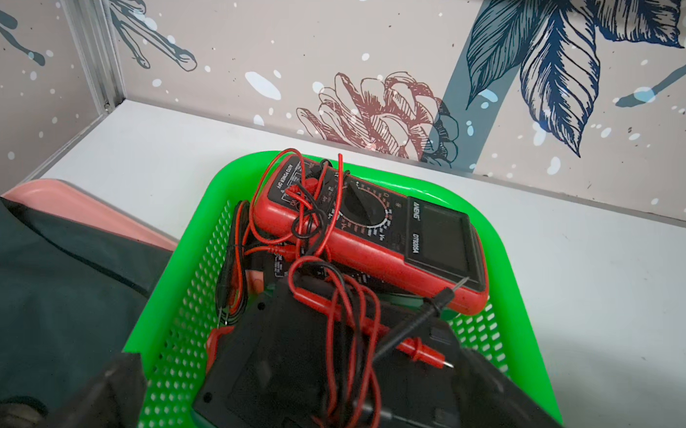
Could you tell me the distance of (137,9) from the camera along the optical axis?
437 mm

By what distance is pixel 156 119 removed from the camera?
472 millimetres

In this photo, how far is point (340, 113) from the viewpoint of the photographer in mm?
532

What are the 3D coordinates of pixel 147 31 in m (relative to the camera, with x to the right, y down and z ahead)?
(-0.310, -0.271, 0.459)

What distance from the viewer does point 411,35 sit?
0.455m

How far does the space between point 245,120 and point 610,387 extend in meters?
0.550

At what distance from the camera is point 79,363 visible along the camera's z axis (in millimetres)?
250

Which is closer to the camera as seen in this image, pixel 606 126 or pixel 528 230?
pixel 528 230

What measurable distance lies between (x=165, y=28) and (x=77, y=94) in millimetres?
177

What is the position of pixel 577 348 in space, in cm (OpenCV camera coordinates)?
(23.1, 12.4, 38.2)

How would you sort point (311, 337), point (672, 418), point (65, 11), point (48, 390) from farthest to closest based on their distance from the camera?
point (65, 11) > point (672, 418) > point (48, 390) > point (311, 337)

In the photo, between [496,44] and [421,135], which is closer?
[496,44]

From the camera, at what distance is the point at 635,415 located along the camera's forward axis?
1.159 feet

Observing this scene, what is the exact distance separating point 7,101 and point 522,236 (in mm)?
690

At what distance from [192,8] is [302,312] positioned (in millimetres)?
463

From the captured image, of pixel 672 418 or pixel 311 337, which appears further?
pixel 672 418

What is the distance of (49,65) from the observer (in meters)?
0.400

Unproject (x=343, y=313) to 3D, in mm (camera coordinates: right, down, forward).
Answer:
(-1, 49, 184)

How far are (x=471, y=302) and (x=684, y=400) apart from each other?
273 millimetres

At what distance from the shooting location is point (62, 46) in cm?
41.1

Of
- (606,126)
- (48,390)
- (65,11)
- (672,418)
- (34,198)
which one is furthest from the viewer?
(606,126)

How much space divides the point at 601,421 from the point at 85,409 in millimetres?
411

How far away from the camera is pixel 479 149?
0.559 m
